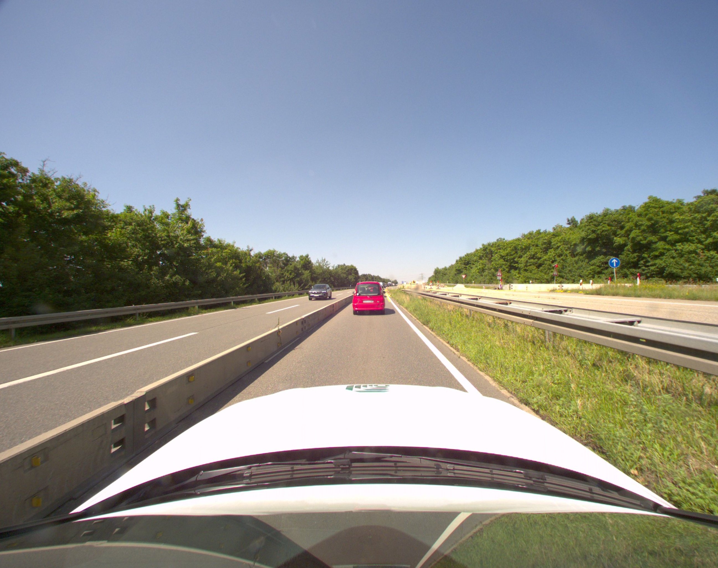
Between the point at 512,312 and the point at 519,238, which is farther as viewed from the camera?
the point at 519,238

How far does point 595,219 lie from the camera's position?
110 feet

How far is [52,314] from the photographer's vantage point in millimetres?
9993

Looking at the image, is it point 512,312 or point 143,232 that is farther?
point 143,232

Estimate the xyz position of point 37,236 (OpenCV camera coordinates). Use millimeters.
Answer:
(-13351, -1858, 10982)

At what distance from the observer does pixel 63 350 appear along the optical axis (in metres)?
6.64

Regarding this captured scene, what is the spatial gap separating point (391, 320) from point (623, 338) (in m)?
8.14

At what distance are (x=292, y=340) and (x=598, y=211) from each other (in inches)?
1647

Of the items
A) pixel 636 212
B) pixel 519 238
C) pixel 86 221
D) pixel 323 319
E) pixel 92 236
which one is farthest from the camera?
pixel 519 238

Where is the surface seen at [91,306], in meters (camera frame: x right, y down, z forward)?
(-11.25, 0.97, 11.08)

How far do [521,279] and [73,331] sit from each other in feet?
186

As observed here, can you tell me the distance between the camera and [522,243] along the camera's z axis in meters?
51.5

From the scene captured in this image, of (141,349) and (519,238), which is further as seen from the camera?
(519,238)

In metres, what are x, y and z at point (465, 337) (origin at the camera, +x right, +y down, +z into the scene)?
(2.36, 1.27, 6.26)

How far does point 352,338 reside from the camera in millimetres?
7530

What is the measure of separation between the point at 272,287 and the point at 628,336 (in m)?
34.7

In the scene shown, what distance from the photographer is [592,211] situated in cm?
3386

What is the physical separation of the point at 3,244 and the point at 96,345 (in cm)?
701

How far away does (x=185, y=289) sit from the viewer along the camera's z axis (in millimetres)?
17519

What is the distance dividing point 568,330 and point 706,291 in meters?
15.4

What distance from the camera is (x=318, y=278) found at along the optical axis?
64683 mm

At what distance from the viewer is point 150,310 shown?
40.7 ft

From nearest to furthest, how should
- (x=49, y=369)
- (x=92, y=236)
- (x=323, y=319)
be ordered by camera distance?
(x=49, y=369), (x=323, y=319), (x=92, y=236)
